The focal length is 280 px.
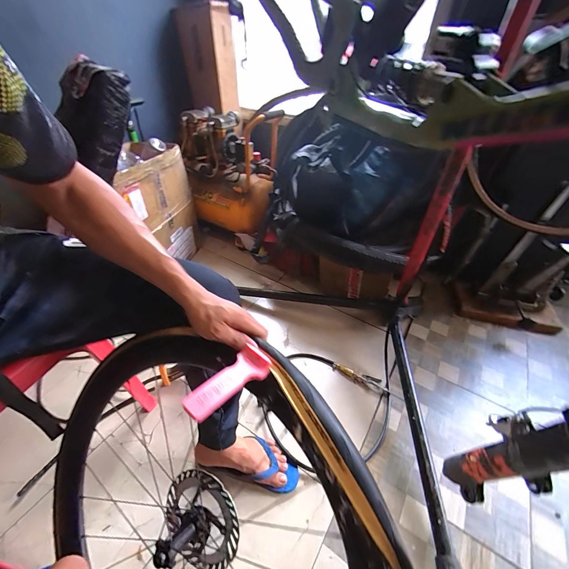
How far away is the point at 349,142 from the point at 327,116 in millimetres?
450

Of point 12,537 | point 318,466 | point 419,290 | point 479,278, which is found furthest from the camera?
point 419,290

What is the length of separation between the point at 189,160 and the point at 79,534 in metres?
1.452

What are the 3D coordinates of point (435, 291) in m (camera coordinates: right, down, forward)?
(0.676, 0.030, 1.252)

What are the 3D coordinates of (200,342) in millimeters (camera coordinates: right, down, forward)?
(-142, 98, 474)

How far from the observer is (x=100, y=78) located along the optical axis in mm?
734

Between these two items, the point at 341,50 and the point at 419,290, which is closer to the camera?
the point at 341,50

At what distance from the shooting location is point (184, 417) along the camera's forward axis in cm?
82.4

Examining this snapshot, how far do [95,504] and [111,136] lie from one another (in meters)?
0.952

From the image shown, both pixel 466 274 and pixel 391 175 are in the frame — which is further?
pixel 466 274

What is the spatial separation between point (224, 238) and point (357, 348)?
906 mm

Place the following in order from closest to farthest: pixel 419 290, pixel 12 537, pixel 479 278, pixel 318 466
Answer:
pixel 318 466 < pixel 12 537 < pixel 479 278 < pixel 419 290

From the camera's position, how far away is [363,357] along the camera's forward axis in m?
0.992

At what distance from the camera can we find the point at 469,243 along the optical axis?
3.743 feet

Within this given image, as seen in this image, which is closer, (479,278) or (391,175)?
(391,175)

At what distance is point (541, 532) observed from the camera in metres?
0.651

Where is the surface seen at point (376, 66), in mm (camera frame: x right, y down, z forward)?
(165, -391, 503)

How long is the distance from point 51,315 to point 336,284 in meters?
0.948

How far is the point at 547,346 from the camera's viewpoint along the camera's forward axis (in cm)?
103.9

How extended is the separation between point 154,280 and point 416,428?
2.434 ft

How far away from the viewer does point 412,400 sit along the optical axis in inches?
31.68

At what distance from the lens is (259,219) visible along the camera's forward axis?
1.299m

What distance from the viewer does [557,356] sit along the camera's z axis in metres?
1.001
